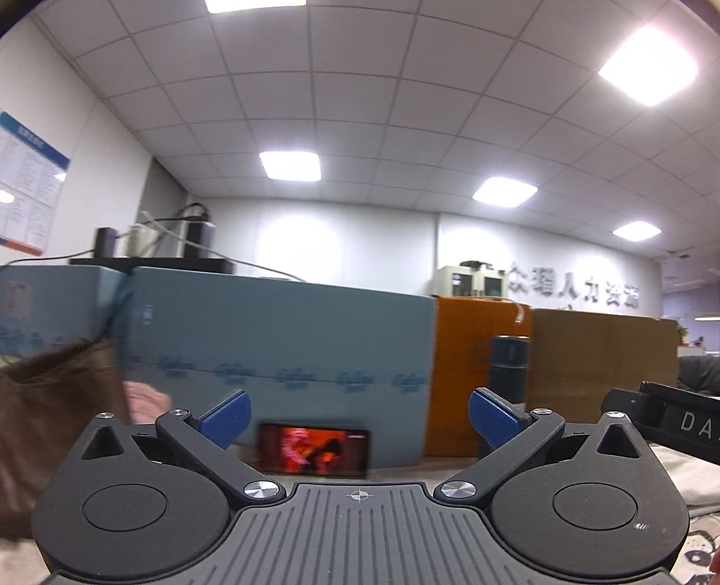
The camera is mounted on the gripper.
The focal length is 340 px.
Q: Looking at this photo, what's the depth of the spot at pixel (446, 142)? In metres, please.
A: 2.598
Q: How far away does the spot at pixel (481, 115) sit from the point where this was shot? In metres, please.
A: 2.126
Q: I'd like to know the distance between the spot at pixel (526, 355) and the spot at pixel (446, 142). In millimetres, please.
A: 2659
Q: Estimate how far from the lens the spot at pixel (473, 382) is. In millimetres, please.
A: 527
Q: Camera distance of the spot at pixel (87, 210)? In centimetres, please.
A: 196.0
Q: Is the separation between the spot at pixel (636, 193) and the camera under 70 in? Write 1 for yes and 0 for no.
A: 0
